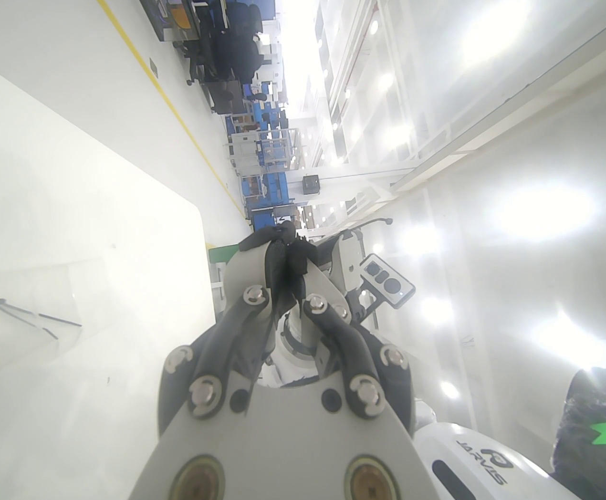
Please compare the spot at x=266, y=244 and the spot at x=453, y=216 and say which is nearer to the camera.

Going with the spot at x=266, y=244.

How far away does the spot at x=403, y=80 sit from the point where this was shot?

Looks like 399 cm.

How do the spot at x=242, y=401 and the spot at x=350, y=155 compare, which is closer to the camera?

The spot at x=242, y=401 is closer to the camera.

